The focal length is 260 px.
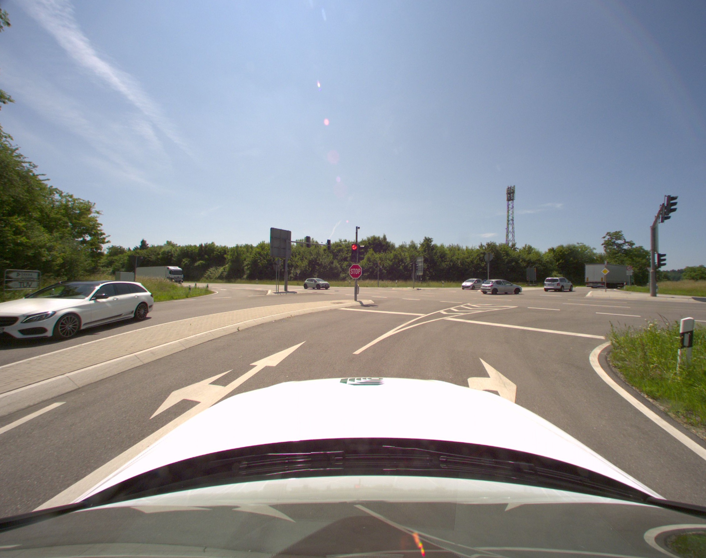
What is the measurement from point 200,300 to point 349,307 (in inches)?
431

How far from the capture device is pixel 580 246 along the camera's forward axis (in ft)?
236

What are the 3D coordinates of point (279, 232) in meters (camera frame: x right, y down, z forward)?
(-8.45, -4.70, 28.29)

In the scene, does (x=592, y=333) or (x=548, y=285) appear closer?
(x=592, y=333)

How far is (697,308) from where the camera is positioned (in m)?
14.6

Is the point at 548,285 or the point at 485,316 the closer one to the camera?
the point at 485,316

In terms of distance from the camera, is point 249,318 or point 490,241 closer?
point 249,318

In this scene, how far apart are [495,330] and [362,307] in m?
7.20

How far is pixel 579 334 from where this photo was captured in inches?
301

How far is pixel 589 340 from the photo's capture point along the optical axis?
273 inches

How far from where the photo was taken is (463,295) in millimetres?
24239

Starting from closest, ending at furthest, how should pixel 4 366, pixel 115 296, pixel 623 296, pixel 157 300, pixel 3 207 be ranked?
pixel 4 366 → pixel 115 296 → pixel 157 300 → pixel 3 207 → pixel 623 296

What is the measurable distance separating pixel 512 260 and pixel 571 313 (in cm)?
5705

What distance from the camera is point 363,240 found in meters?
69.9

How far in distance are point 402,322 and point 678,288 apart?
38664 mm

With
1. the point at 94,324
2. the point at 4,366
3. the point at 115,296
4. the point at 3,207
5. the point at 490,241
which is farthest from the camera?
the point at 490,241

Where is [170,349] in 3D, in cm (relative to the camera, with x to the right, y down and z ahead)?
(-383, 144, 539)

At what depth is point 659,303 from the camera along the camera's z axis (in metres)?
17.1

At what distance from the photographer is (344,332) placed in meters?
7.65

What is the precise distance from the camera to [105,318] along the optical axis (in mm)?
7936

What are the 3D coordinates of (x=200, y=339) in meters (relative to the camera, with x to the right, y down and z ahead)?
(-3.73, 1.46, 6.28)

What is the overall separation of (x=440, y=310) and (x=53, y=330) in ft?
44.0

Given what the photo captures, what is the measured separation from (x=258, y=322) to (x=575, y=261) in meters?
86.6
